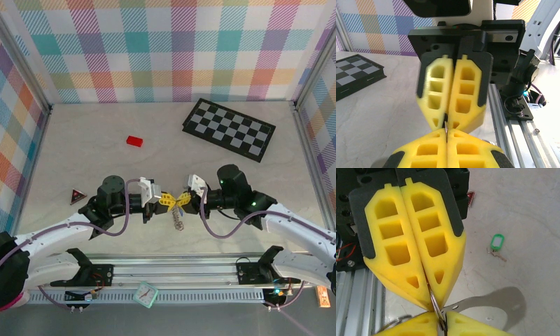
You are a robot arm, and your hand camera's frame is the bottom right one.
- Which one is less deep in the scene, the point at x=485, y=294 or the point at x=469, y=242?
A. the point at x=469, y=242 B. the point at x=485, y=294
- B. the point at x=485, y=294
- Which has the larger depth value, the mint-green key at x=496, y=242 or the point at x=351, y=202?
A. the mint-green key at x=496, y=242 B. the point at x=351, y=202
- A. the mint-green key at x=496, y=242
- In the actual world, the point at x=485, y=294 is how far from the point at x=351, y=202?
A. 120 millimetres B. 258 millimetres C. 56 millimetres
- B. 258 millimetres
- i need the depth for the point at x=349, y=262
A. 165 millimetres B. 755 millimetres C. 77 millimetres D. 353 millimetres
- D. 353 millimetres
